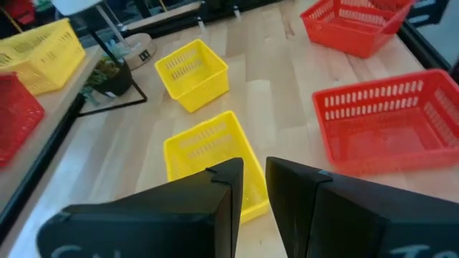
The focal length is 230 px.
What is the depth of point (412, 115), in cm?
32.0
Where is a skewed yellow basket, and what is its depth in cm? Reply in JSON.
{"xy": [214, 142], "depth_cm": 36.6}
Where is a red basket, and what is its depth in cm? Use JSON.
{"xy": [388, 117], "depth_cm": 32.9}
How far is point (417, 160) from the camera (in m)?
0.249
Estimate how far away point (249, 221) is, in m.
0.295
